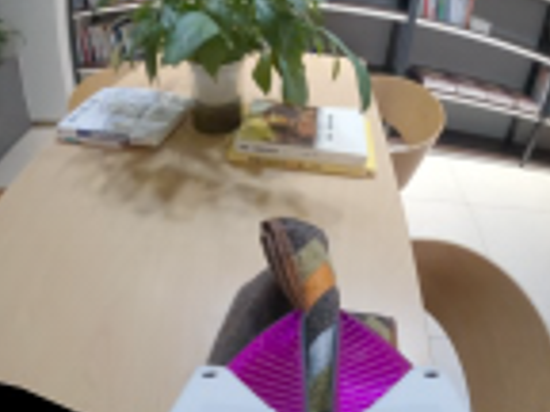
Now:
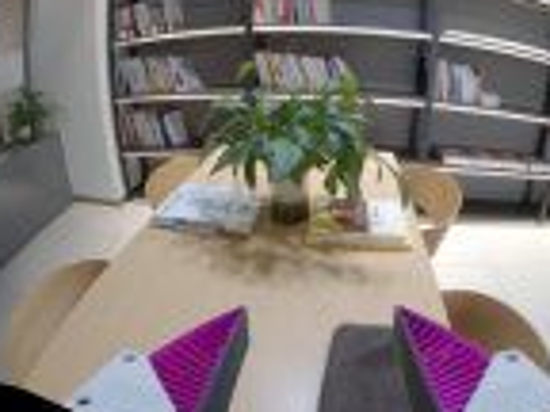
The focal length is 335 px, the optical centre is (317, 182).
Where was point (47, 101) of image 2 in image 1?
[6, 27]
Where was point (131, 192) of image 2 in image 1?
hidden
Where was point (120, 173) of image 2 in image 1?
hidden
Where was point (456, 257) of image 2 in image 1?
[430, 190]
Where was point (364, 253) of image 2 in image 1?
[307, 177]
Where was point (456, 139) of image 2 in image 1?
[439, 62]
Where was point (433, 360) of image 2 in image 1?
on the gripper
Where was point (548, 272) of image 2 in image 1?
[529, 220]
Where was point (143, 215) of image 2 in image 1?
hidden
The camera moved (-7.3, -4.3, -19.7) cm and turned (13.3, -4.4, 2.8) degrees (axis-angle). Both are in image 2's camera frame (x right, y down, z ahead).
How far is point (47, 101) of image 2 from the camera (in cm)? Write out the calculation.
In image 1: (6, 27)
Lens distortion: too large to triangulate
Estimated depth ≈ 196.2 cm
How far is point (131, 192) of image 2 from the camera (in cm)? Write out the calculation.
In image 1: hidden, so can't triangulate
Estimated depth ≈ 243.3 cm
